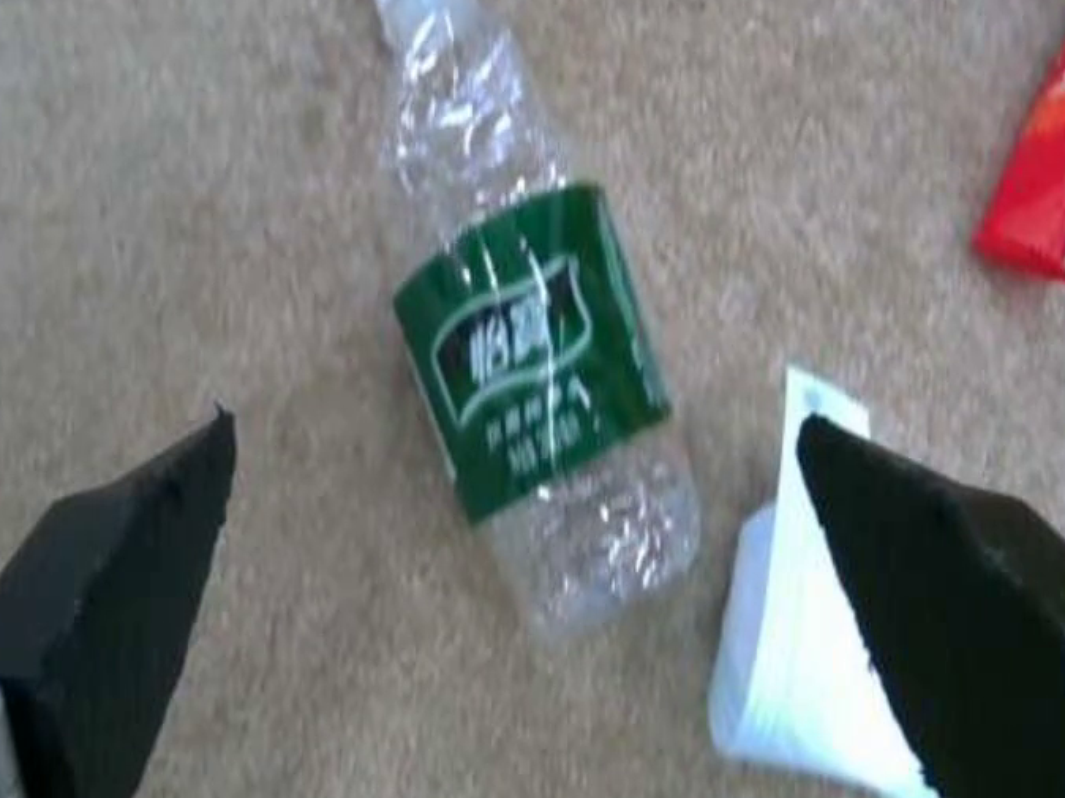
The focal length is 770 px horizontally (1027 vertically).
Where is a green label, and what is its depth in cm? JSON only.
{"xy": [525, 334], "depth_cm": 19.7}
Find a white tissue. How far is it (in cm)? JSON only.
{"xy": [798, 697], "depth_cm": 23.1}
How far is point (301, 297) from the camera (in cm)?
23.9
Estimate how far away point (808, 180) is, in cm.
30.8
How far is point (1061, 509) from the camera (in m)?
0.31
